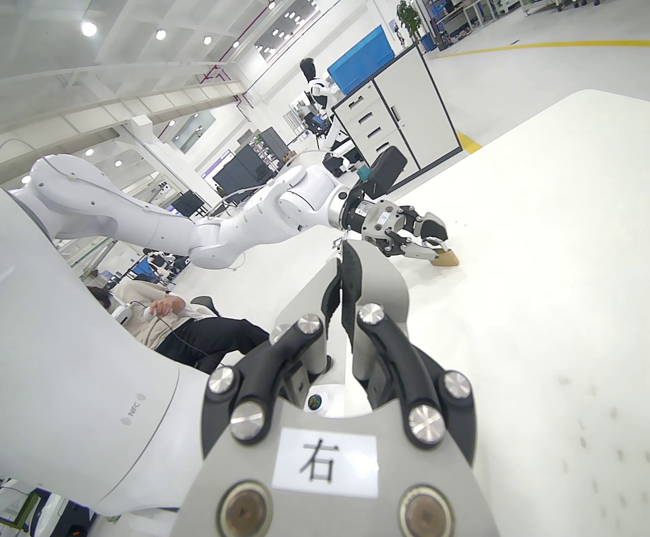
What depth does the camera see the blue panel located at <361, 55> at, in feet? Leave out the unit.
5.3
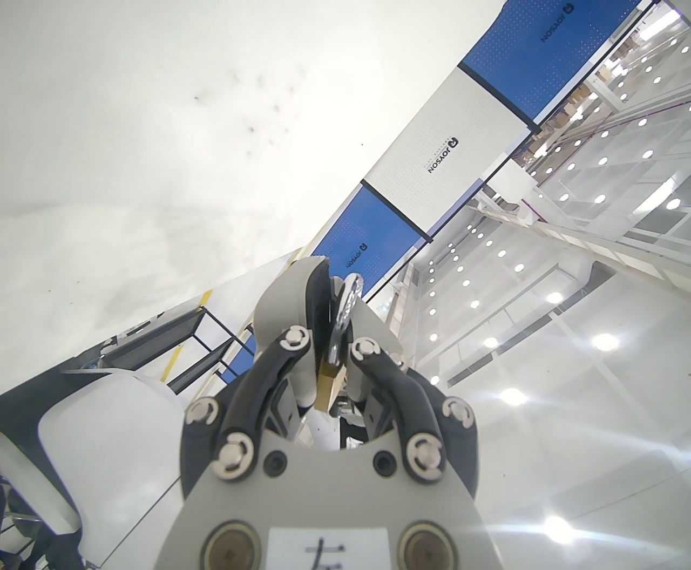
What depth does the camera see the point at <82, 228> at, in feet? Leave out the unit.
0.5
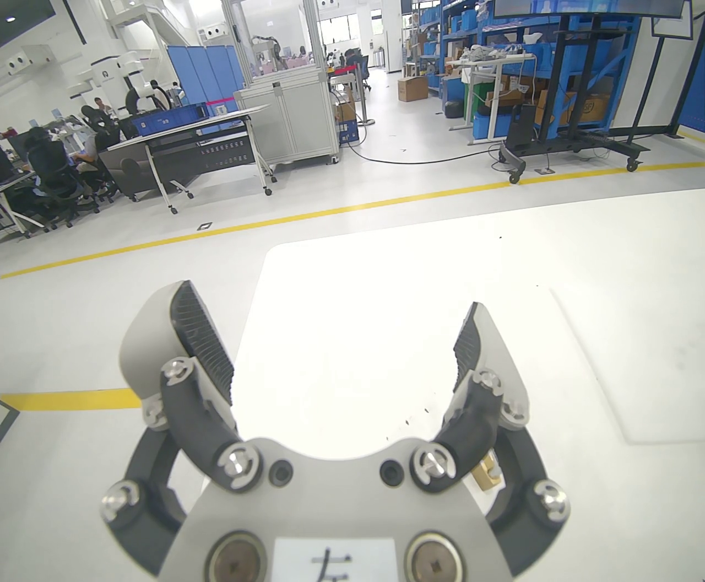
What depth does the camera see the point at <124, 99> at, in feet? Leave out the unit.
9.5
